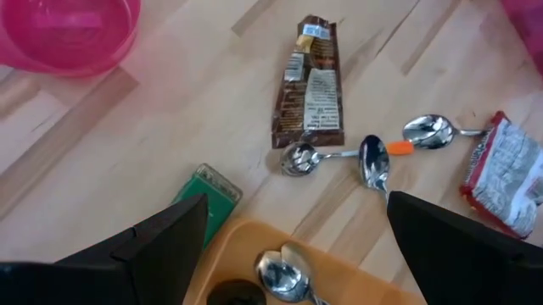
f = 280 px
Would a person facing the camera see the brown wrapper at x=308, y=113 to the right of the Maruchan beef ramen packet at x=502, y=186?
yes
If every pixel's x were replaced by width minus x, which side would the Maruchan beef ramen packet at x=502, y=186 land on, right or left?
left
